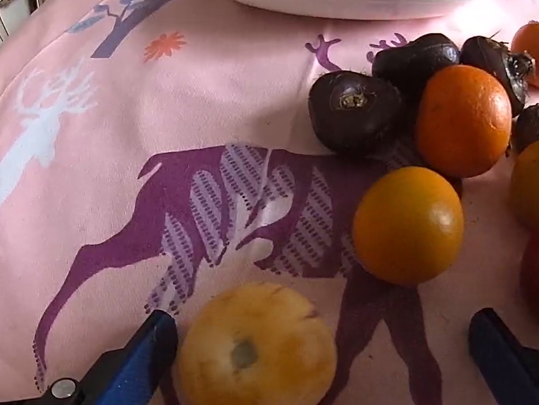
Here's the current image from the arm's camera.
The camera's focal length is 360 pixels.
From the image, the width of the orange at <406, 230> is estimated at 3.5 centimetres.
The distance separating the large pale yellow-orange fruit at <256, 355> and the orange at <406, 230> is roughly 5.4 centimetres.
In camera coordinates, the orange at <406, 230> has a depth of 10.0 centimetres.
